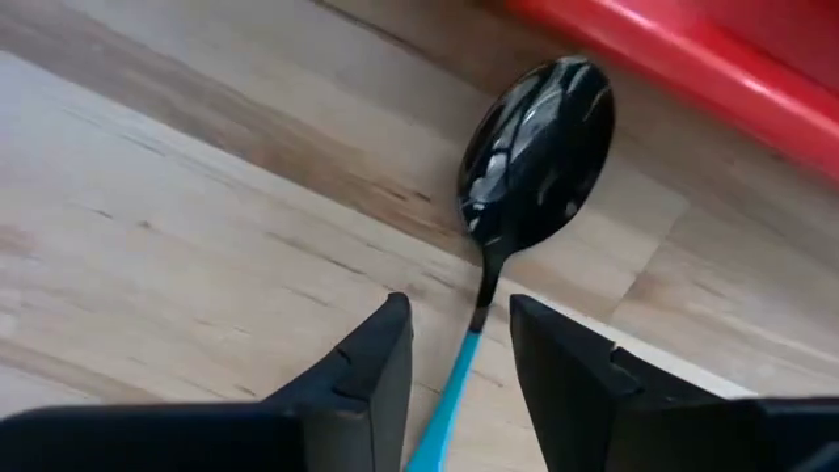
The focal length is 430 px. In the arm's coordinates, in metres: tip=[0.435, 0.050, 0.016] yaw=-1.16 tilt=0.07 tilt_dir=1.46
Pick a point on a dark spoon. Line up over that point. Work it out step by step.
Dark spoon: at (538, 150)
Where the gripper would land: (466, 279)
Gap right in the image ≈ 0.015 m
Gap up in the image ≈ 0.040 m
Image right, in the arm's axes = (cos(yaw), sin(yaw)) = (cos(-1.16), sin(-1.16)) = (0.399, -0.917)
Image up, in the arm's axes = (-sin(yaw), cos(yaw)) = (0.917, 0.399)
Move = gap right * image right + gap up * image up = 0.015 * (0.399, -0.917) + 0.040 * (0.917, 0.399) = (0.043, 0.002) m
Goal = tip + move = (0.435, 0.050) + (0.043, 0.002) = (0.478, 0.052) m
Distance to move = sqrt(0.043^2 + 0.002^2) = 0.043 m
Lined up already (within 0.02 m)? 0.043 >= 0.02, so no
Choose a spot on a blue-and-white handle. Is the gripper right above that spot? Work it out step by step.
Blue-and-white handle: at (429, 454)
Where the gripper would land: (466, 279)
Gap right in the image ≈ -0.011 m
Gap up in the image ≈ -0.066 m
Image right, in the arm's axes = (cos(yaw), sin(yaw)) = (cos(-1.16), sin(-1.16)) = (0.399, -0.917)
Image up, in the arm's axes = (-sin(yaw), cos(yaw)) = (0.917, 0.399)
Move = gap right * image right + gap up * image up = -0.011 * (0.399, -0.917) + (-0.066) * (0.917, 0.399) = (-0.065, -0.016) m
Goal = tip + move = (0.435, 0.050) + (-0.065, -0.016) = (0.370, 0.034) m
Distance to move = sqrt((-0.065)^2 + (-0.016)^2) = 0.067 m
Lined up (within 0.02 m)? 0.067 >= 0.02, so no
